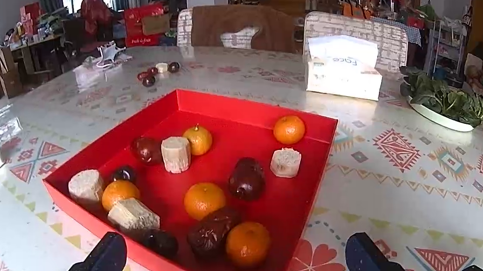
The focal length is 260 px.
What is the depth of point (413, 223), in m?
0.204
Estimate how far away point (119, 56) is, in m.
0.764
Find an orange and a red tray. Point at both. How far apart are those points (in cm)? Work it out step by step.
Orange: at (248, 242), depth ≈ 16.6 cm
Red tray: at (241, 125), depth ≈ 34.5 cm
Offset across the image ≈ 9.8 cm
Depth offset = 34.5 - 16.6 = 17.9 cm
Distance = √(offset across the image² + depth offset²) = √(9.8² + 17.9²) = 20.4 cm
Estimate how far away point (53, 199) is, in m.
0.217
